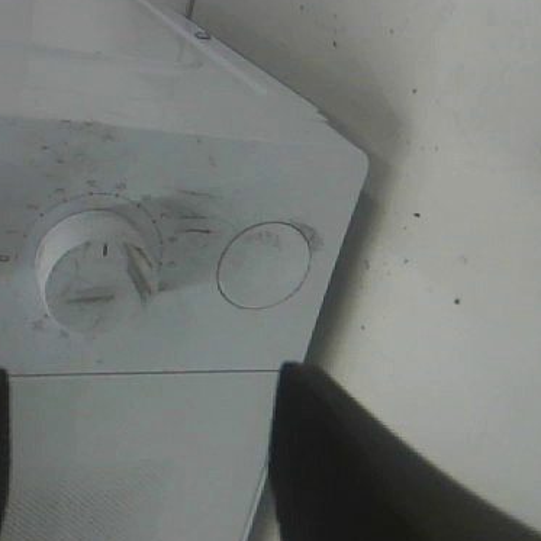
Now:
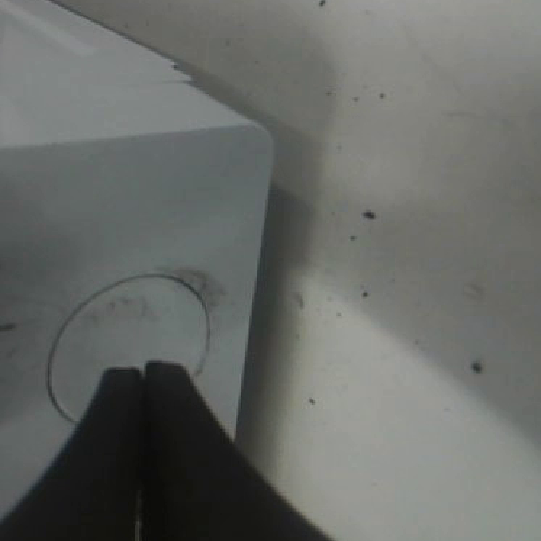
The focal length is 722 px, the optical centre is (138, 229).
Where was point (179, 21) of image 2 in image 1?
[323, 82]
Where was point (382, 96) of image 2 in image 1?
[436, 149]
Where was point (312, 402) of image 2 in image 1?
[363, 328]
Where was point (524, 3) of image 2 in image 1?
[510, 114]
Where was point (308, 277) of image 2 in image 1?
[374, 250]
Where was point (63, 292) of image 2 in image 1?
[239, 220]
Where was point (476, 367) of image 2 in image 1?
[456, 301]
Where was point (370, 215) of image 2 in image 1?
[417, 215]
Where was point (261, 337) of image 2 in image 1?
[338, 286]
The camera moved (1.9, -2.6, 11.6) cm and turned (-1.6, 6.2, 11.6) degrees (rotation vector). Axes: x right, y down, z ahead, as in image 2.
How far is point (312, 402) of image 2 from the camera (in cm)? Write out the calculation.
Same point in image 1: (363, 328)
Lens distortion: small
Corrected for the turn = (363, 328) rotated by (1.6, -6.2, -11.6) degrees = (292, 267)
Shift in y = 267 - 402 = -135 px
Pixels from centre = 267 - 229 = 38 px
Depth = (focal length * move down - pixels from centre * move ahead) / shift = (722 * (-2.6) - 38 * 11.6) / (-135) = (-1877.2 - 440.8) / (-135) = -2318 / (-135) = 17.2 cm
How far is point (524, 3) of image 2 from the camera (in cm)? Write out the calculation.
Same point in image 1: (510, 114)
Lens distortion: small
Corrected for the turn = (510, 114) rotated by (1.6, -6.2, -11.6) degrees = (388, 37)
Shift in x = 388 - 524 = -136 px
Pixels from centre = 388 - 138 = 250 px
Depth = (focal length * move right - pixels from centre * move ahead) / shift = (722 * 1.9 - 250 * 11.6) / (-136) = (1371.8 - 2900) / (-136) = -1528.2 / (-136) = 11.2 cm
